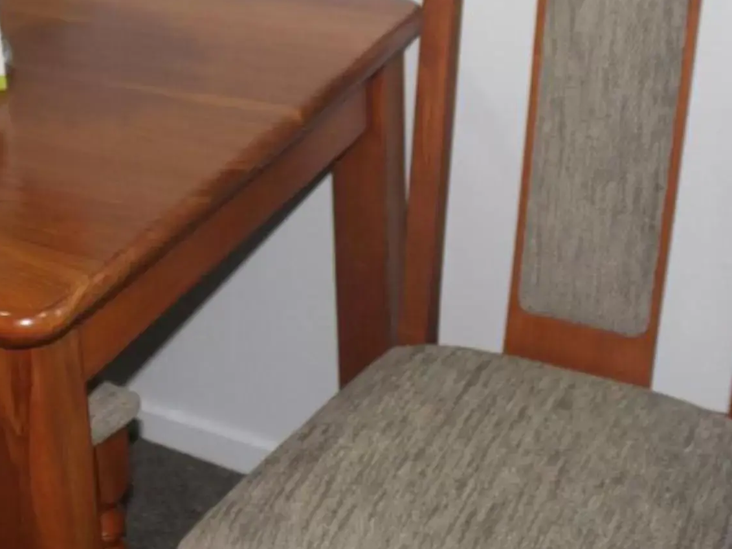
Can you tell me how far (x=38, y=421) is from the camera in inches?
50.3

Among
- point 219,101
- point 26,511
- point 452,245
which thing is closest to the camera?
point 26,511

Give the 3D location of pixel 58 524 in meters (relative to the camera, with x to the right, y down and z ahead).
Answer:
(-0.27, 0.22, 1.33)

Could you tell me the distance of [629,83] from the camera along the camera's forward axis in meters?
1.58

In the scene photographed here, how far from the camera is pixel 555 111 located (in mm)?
1619

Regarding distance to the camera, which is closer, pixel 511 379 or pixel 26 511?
pixel 26 511

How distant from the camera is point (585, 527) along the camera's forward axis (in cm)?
145

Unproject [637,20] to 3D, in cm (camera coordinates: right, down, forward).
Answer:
(27, -26, 156)

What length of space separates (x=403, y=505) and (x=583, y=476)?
179 millimetres

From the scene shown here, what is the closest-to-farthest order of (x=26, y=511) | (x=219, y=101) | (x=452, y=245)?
(x=26, y=511) → (x=219, y=101) → (x=452, y=245)

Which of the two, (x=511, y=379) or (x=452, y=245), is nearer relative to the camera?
(x=511, y=379)

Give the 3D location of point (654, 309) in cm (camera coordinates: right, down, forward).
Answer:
(30, 4, 164)

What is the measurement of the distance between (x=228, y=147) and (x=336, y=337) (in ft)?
2.29

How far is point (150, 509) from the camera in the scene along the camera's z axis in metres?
2.29

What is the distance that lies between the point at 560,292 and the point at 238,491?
0.42 m

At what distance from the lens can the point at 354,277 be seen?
1.91 m

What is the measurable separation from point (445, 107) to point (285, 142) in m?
0.26

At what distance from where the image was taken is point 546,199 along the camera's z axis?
1.65 m

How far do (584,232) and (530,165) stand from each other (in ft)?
0.30

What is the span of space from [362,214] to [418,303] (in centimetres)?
15

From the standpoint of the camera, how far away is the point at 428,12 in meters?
1.66

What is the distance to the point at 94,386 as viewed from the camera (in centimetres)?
169

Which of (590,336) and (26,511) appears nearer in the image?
(26,511)
